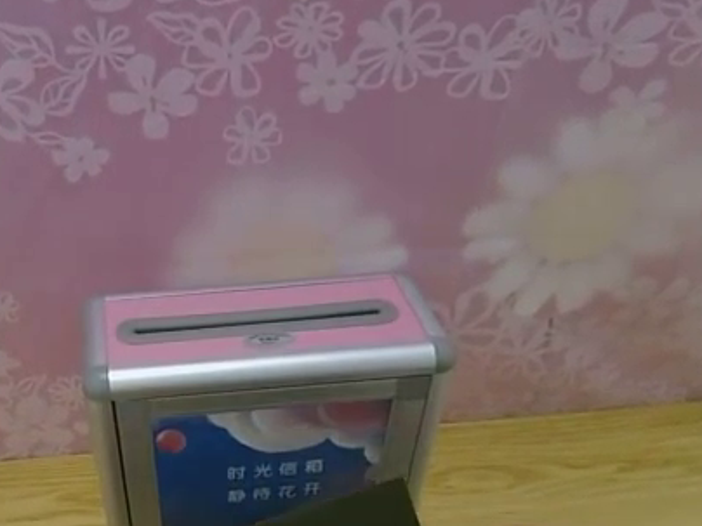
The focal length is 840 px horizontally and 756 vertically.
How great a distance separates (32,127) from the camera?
1.735ft

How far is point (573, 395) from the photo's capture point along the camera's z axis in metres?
0.812

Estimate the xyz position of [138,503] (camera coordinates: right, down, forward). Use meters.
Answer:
(-0.123, 0.156, 0.466)

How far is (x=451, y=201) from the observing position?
2.165 ft

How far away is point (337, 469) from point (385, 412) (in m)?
0.056

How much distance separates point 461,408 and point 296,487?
32.6 cm

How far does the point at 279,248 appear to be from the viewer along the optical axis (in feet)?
2.127

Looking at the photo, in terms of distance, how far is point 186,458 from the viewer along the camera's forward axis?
0.456 m

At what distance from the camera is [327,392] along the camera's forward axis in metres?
0.448

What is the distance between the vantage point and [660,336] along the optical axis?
79.2 centimetres

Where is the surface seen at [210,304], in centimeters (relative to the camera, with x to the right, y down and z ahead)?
(-7.9, 2.5, 47.3)

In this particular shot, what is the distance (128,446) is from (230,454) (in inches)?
2.37

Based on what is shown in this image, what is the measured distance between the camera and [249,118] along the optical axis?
1.855ft

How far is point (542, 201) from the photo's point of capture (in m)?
0.675

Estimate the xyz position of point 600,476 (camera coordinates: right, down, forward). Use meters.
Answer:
(0.214, 0.207, 0.754)
